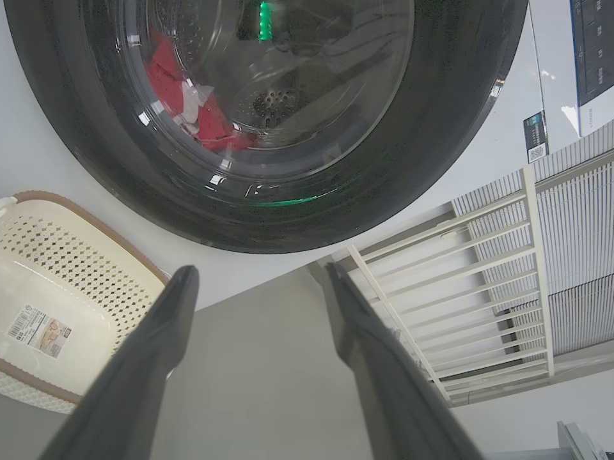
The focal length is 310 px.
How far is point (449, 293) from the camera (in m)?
1.76
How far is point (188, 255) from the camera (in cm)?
53.2
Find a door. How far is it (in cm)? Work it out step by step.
Location: (106, 159)
Opposite edges: (53, 127), (480, 127)
Apparent size = 480 − 53 = 427 px
Real size ≈ 46.8 cm
Distance = focal length × real size ÷ apparent size = 310 × 46.8 ÷ 427 = 34.0 cm
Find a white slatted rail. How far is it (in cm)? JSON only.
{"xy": [472, 269], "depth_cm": 160.3}
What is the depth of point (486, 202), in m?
1.41
